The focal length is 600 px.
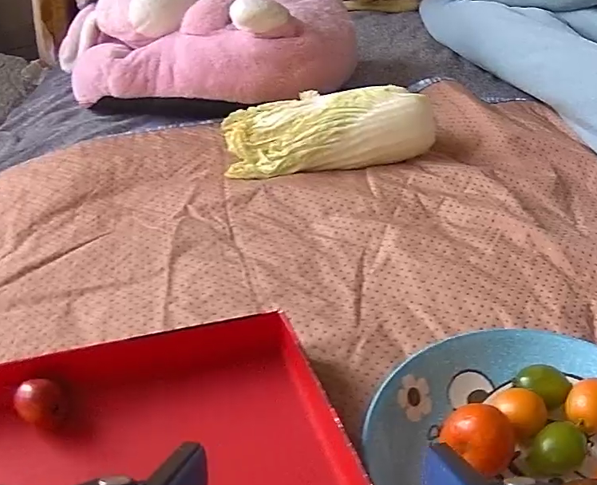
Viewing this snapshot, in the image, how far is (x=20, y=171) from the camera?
0.610 meters

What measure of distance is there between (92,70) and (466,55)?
22.01 inches

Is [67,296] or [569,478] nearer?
[569,478]

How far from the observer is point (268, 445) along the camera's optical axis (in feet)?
1.032

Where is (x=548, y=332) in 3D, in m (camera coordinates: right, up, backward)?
(0.163, -0.056, -0.360)

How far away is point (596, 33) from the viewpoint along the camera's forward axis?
0.772m

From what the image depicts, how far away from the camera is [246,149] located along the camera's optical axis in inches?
22.97

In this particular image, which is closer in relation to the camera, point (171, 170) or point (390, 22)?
point (171, 170)

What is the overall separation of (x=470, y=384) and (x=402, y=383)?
5.2 cm

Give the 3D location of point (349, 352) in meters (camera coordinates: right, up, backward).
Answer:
(0.033, -0.071, -0.377)

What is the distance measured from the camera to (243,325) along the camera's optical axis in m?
0.364

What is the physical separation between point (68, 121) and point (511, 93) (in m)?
0.610

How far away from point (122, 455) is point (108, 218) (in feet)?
0.876

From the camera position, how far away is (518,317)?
1.291 ft

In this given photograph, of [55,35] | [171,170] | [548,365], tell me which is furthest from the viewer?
[55,35]

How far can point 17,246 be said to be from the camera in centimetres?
48.3

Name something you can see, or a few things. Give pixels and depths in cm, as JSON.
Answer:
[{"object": "blue flowered plate", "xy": [466, 348], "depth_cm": 35.8}, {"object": "napa cabbage", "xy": [330, 132], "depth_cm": 56.4}, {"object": "red tomato", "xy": [41, 401], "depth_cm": 31.2}, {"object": "red tray", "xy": [227, 435], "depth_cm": 32.1}, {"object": "pink plush cushion", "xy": [211, 37], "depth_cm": 66.1}]

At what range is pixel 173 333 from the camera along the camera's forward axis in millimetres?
354
